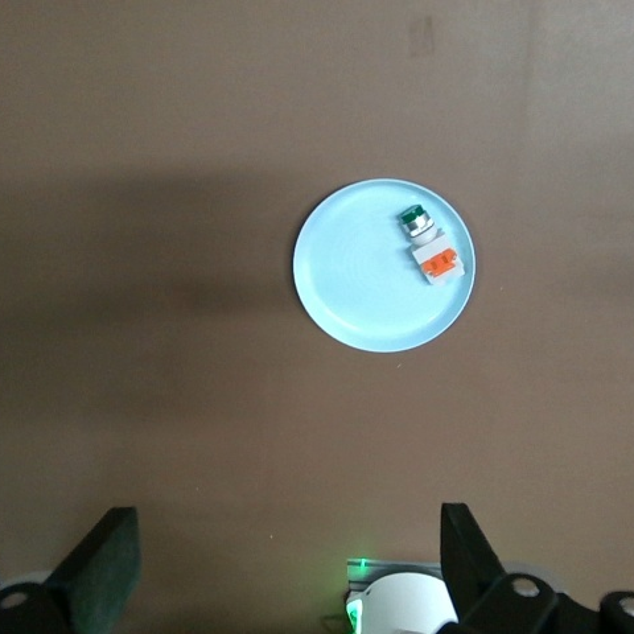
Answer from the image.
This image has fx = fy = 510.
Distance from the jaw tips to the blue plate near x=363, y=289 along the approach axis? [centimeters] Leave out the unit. 38.7
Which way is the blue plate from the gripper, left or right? right
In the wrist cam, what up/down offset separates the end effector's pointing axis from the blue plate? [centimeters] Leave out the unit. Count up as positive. 6.4
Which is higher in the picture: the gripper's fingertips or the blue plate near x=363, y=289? the blue plate near x=363, y=289
